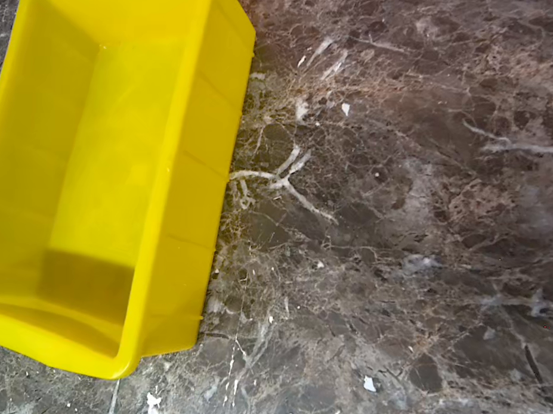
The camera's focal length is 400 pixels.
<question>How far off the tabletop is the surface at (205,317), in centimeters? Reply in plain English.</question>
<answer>Its height is 0.0cm.</answer>
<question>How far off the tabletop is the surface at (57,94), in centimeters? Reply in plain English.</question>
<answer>It's 4.4cm up.</answer>
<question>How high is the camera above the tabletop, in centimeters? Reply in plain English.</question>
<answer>It's 24.1cm up.</answer>
